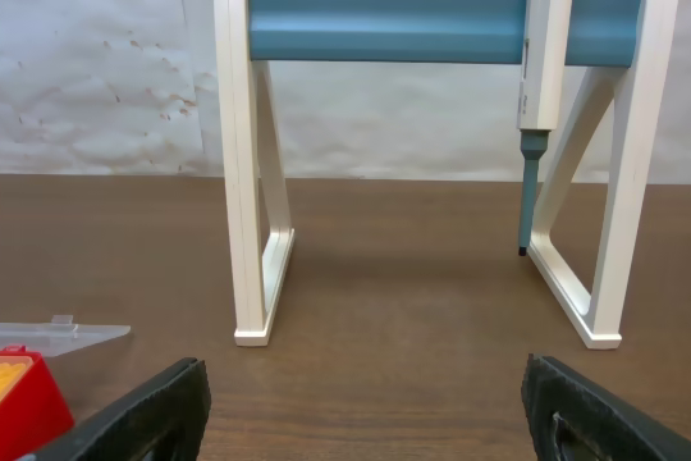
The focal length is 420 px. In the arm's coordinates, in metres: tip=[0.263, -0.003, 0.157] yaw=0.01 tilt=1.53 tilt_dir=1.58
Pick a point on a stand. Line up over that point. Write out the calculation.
Stand: at (383, 33)
Spot straight below the gripper: below the image
Gap right in the image ≈ 0.004 m
Gap up in the image ≈ 0.239 m
Image right, in the arm's axes = (cos(yaw), sin(yaw)) = (cos(0.01), sin(0.01)) = (1.000, 0.010)
Image up, in the arm's axes = (-sin(yaw), cos(yaw)) = (-0.010, 1.000)
Move = gap right × image right + gap up × image up = 0.004 × (1.000, 0.010) + 0.239 × (-0.010, 1.000) = (0.002, 0.239) m
Target = tip + move = (0.263, -0.003) + (0.002, 0.239) = (0.265, 0.236) m
Distance to move = √(0.002² + 0.239²) = 0.239 m
Already lined up (within 0.02 m)? 0.239 ≥ 0.02, so no
